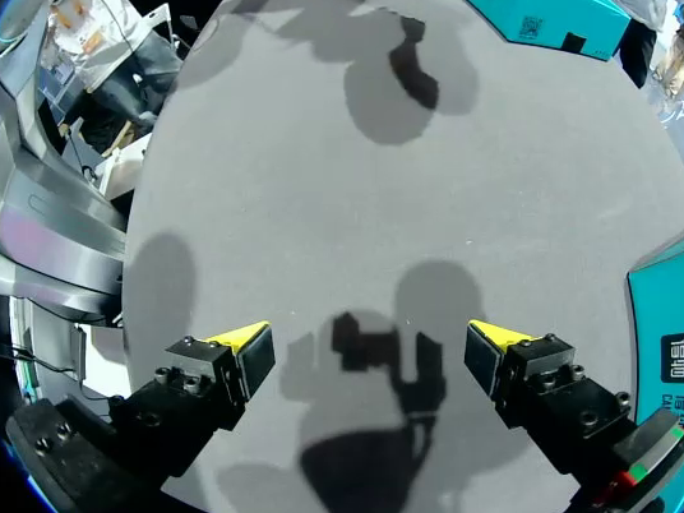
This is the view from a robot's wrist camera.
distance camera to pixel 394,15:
0.325 m
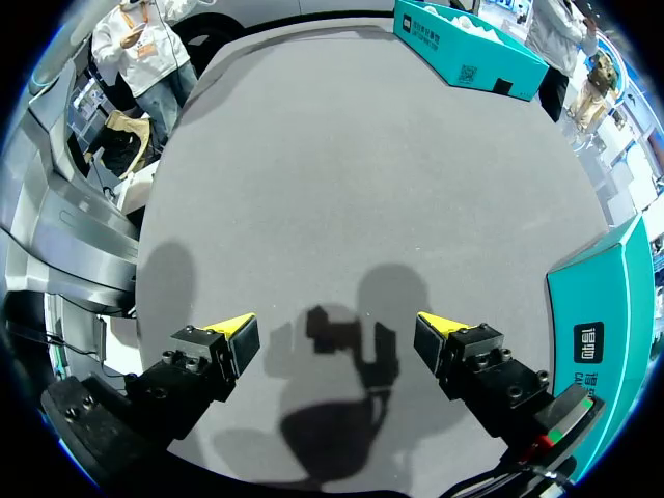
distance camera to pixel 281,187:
0.270 m
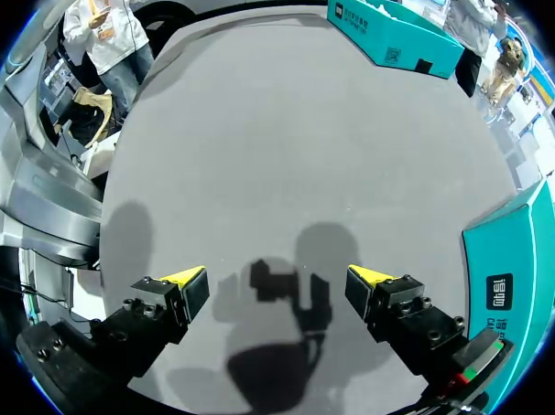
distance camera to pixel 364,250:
0.215 m
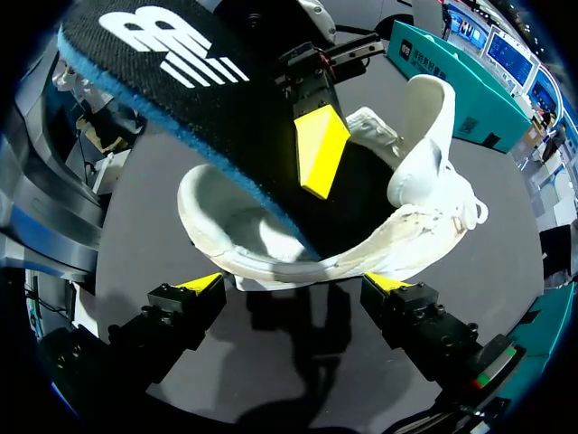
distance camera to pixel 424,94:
0.074 m
